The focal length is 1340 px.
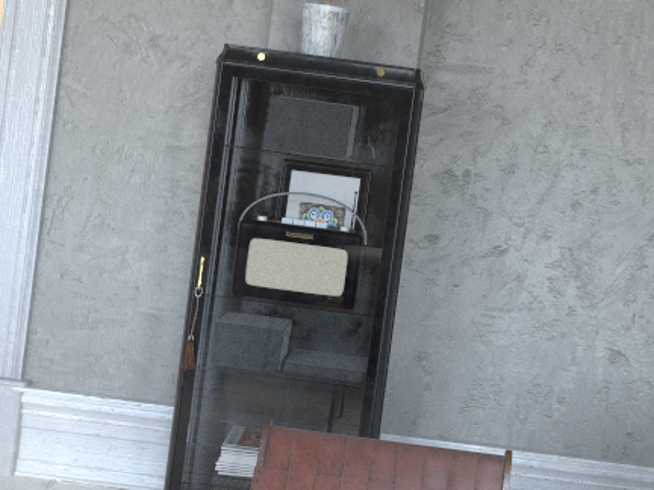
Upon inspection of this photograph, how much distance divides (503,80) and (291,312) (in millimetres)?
1085

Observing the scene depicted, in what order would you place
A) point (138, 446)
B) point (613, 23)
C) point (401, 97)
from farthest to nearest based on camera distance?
point (138, 446)
point (613, 23)
point (401, 97)

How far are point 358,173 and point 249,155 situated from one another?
306 millimetres

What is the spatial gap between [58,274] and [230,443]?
99 centimetres

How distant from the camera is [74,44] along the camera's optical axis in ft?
14.4

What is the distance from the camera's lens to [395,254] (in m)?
3.76

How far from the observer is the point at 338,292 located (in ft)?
12.4

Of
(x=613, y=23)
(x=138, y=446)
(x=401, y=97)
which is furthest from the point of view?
(x=138, y=446)

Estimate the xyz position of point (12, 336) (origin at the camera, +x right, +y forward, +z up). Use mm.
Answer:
(-1004, 4510, -289)

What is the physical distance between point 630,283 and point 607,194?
30 centimetres

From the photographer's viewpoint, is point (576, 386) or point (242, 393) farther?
point (576, 386)

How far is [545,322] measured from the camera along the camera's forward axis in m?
4.35

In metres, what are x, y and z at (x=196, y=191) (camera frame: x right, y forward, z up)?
(-0.42, 4.41, 0.18)

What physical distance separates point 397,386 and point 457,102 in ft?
3.11

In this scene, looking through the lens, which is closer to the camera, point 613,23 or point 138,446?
point 613,23

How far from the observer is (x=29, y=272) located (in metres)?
4.47

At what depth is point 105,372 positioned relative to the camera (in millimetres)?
4512

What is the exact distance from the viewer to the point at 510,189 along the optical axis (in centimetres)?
431

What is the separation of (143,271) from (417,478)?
1980 mm

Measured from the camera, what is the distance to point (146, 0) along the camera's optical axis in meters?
4.36

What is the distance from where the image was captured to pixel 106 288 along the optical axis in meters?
4.48

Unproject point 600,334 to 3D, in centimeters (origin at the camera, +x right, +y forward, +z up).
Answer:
(89, 434, -30)

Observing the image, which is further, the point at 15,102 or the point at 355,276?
the point at 15,102
